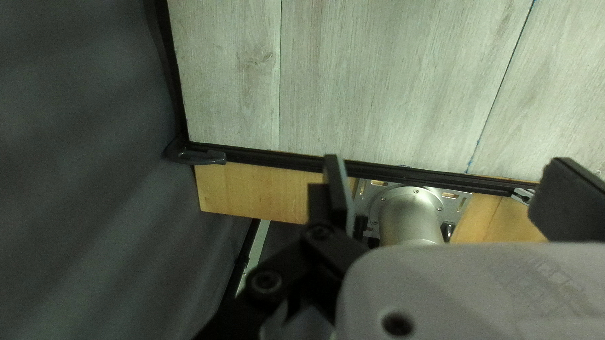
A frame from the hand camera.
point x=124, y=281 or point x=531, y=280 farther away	Point x=124, y=281
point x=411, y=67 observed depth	18.5 inches
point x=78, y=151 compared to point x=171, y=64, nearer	Point x=78, y=151
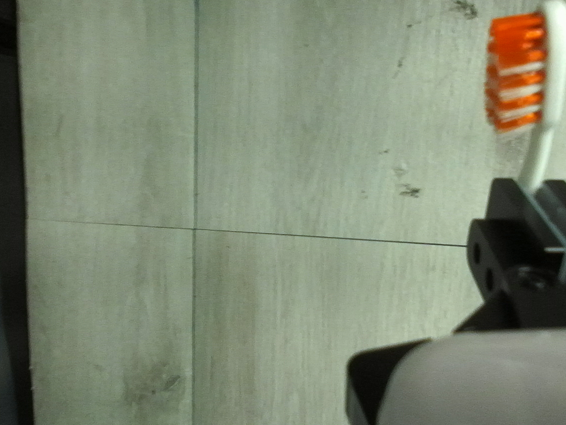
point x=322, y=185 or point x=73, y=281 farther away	Point x=73, y=281
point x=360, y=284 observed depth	16.1 inches
